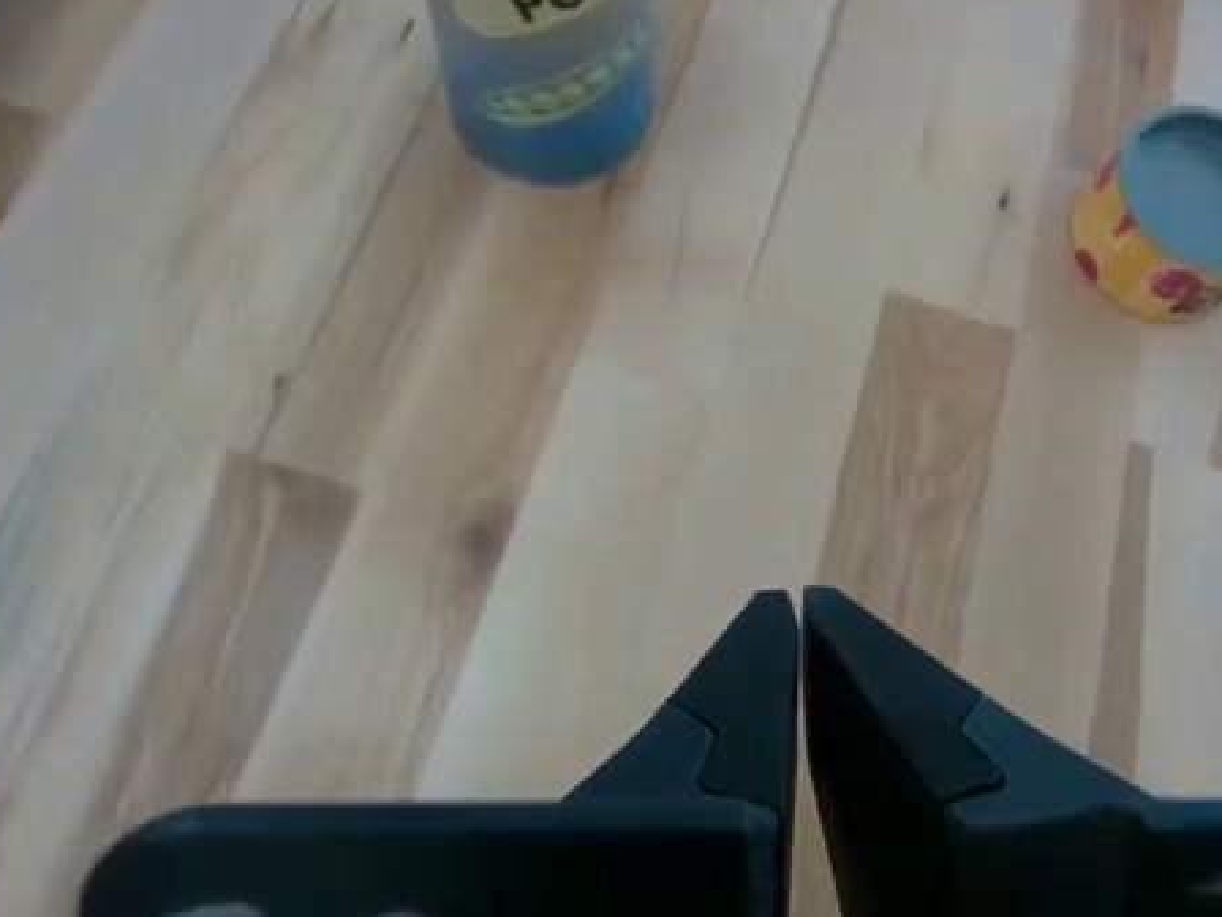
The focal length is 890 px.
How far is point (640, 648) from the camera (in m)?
0.247
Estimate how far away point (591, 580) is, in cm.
25.1
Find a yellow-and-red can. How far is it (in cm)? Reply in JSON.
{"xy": [1187, 210], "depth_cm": 28.8}
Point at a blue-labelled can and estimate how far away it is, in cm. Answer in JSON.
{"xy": [548, 72], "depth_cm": 24.2}
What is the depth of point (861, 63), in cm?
32.0
